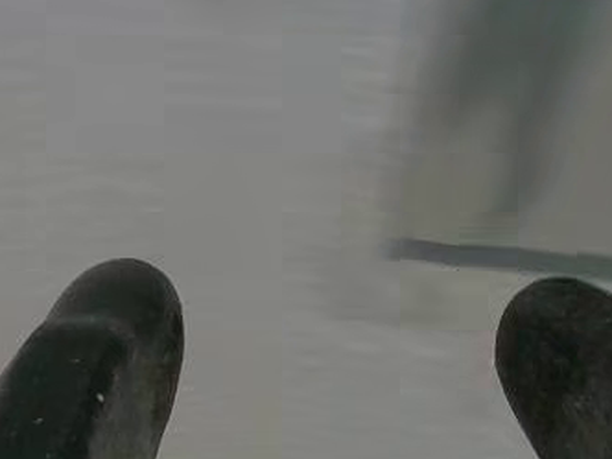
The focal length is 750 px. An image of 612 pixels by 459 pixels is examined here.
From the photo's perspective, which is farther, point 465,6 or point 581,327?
point 465,6

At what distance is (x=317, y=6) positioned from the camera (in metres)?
0.19

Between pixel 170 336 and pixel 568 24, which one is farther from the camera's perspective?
pixel 568 24

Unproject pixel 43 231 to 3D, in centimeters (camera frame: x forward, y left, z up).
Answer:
(22.0, 7.8, 0.0)

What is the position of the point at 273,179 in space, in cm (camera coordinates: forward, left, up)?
(20.7, 0.9, 1.4)

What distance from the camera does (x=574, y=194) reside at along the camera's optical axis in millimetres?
198

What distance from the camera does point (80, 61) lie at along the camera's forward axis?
19.8 centimetres

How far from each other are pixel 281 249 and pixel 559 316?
0.13m

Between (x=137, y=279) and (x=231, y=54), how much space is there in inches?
4.33

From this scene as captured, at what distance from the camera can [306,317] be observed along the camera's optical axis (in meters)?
0.22

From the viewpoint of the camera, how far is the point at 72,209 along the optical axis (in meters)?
0.22

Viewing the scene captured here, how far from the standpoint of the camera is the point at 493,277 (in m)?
0.21

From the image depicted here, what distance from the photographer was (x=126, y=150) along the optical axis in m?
0.21

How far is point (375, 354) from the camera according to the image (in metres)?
0.23

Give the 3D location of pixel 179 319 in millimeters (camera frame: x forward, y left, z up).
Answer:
(103, 17, -12)

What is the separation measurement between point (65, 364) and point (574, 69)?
0.15 metres

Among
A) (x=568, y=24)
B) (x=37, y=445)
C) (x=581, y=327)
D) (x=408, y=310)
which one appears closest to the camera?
(x=37, y=445)

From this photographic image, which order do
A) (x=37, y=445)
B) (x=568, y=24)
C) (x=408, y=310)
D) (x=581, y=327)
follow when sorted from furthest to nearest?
(x=408, y=310), (x=568, y=24), (x=581, y=327), (x=37, y=445)

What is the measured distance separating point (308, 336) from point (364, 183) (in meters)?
0.05

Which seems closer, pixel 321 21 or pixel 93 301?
pixel 93 301

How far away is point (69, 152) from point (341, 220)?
0.08m

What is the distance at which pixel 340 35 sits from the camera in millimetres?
189

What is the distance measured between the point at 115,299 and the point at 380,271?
0.14 m
